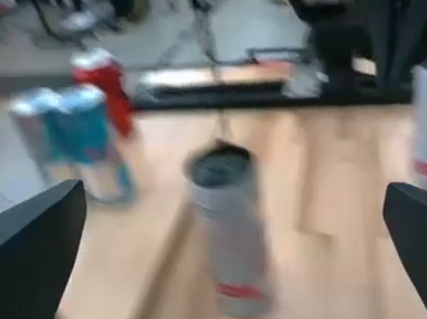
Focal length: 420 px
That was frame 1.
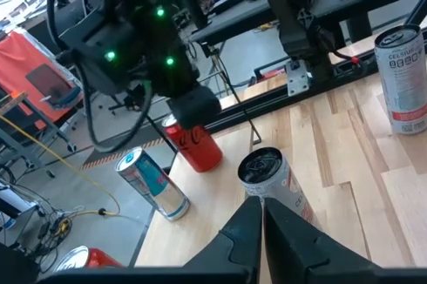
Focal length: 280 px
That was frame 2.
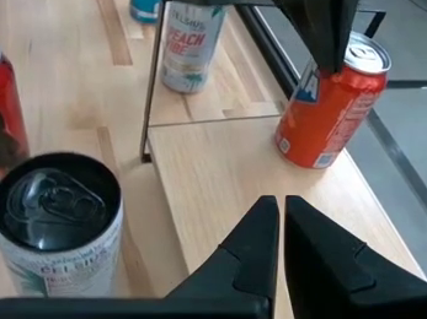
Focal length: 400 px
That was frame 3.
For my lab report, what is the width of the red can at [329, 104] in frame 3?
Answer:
~0.062 m
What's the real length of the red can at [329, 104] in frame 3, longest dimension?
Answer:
~0.132 m
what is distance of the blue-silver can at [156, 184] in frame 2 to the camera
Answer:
~0.450 m
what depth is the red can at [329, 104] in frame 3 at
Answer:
~0.328 m
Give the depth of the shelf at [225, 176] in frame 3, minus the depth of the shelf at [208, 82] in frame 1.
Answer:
-0.458 m
